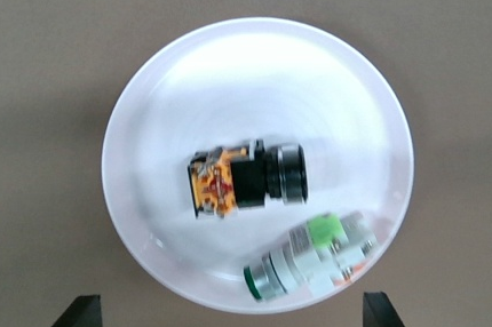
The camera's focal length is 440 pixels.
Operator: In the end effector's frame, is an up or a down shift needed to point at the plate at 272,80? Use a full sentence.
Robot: In gripper coordinates, the vertical direction toward the plate at 272,80 is up.
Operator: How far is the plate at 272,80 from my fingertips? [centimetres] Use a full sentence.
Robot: From the end effector fingertips to the plate at 272,80 it is 13.9 cm.
